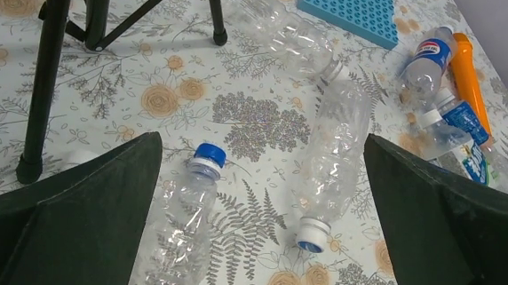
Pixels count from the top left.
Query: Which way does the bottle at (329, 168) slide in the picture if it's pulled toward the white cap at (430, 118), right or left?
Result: right
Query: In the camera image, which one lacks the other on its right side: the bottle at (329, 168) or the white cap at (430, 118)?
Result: the white cap
